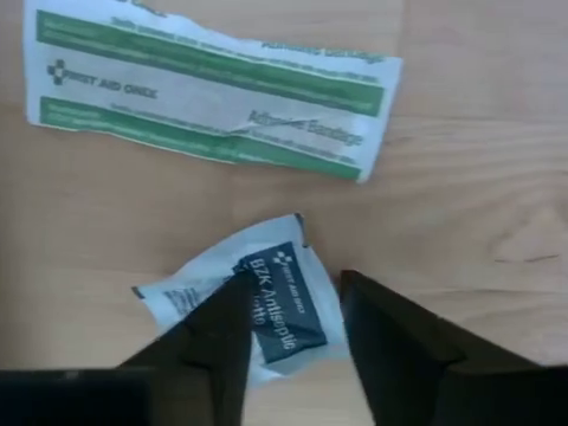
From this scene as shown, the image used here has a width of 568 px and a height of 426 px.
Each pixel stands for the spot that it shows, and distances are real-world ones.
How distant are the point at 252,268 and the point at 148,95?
0.172 feet

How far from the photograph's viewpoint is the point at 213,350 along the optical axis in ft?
0.203

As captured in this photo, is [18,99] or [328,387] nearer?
[18,99]

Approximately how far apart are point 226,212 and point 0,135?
0.066 meters

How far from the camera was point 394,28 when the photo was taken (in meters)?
0.089

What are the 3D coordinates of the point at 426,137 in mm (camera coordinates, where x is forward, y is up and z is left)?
(97, 18, -35)

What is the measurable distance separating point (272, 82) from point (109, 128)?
0.044 meters

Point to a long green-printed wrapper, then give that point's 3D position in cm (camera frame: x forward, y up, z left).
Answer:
(213, 88), at (9.2, 3.0, 1.7)

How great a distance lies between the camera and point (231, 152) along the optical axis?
0.098 m

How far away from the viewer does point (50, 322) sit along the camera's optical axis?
119 mm

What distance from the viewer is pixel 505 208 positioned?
102 mm

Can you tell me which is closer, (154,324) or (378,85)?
(378,85)

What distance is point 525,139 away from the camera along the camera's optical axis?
0.096 meters

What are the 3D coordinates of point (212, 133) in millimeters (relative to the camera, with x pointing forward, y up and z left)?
(96, 20, 18)

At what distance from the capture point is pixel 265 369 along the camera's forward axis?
0.378 feet

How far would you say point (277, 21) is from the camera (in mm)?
89

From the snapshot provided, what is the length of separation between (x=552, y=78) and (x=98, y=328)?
14.1 cm
